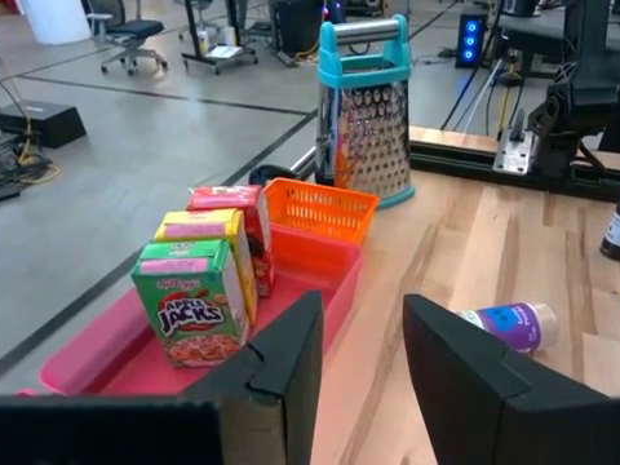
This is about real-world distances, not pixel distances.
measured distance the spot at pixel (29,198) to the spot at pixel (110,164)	0.49 m
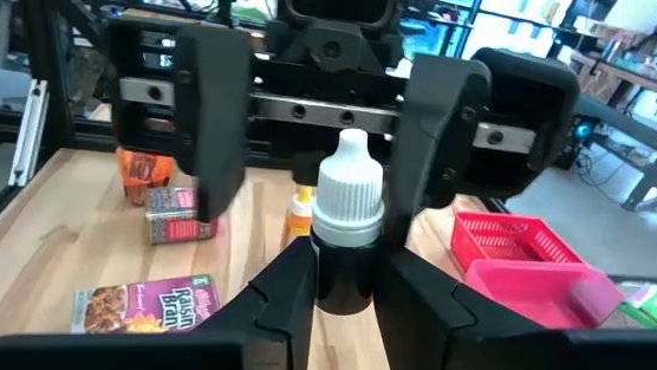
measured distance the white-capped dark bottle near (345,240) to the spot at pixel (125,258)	0.42 m
